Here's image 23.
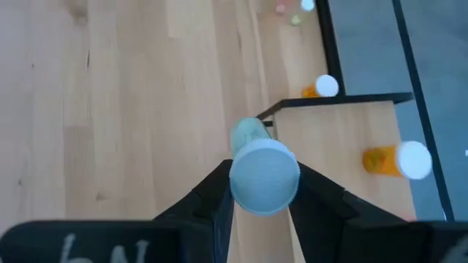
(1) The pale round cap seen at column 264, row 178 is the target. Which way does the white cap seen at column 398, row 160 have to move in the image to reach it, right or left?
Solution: Left
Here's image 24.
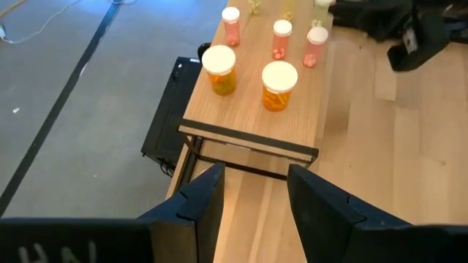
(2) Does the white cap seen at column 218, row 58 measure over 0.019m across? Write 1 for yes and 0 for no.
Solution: 1
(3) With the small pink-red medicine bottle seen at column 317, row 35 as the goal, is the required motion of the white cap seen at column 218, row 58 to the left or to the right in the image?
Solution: Right
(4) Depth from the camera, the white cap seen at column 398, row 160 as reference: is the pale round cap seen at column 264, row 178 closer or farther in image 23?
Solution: Closer
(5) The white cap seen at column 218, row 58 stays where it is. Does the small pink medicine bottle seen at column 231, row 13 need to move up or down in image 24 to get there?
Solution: Down
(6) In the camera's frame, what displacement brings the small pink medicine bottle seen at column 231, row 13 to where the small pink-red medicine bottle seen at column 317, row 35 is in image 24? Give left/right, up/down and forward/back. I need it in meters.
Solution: Right 0.13m, down 0.05m and back 0.03m
